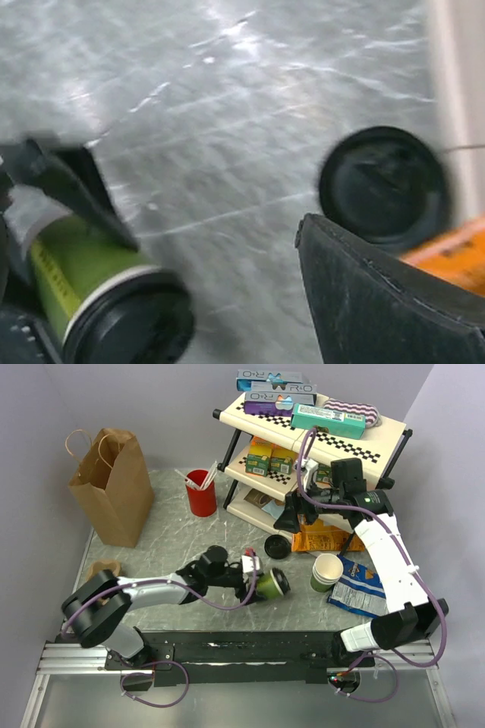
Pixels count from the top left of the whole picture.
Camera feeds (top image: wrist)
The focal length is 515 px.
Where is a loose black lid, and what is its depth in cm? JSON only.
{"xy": [384, 187], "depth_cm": 38.9}
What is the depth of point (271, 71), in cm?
44.9
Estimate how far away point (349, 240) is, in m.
0.118
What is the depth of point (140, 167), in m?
0.477
